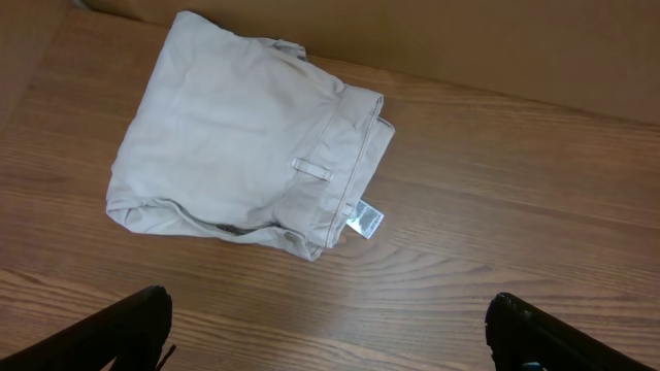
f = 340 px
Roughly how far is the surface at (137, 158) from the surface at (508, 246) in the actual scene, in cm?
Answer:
46.4 centimeters
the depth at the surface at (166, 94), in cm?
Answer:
39.3 centimeters
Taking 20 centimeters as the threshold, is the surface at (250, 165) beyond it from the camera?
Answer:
yes
